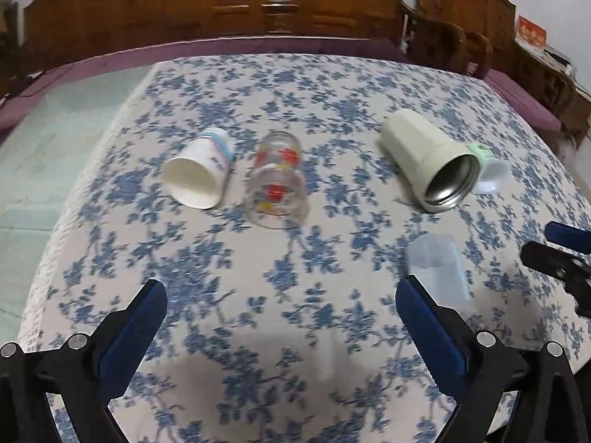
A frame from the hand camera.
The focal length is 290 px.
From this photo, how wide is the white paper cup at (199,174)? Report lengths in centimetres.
Just about 9.2 cm.

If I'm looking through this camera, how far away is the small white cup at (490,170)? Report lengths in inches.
It's roughly 12.9 in from the lens.

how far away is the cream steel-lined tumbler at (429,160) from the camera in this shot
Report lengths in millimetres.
Close to 286 mm.

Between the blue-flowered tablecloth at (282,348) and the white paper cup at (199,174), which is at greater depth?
The white paper cup.

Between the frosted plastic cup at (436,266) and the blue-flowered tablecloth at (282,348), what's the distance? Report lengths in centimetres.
It's about 18.4 cm.

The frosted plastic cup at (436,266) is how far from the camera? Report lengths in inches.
The depth is 10.8 in.

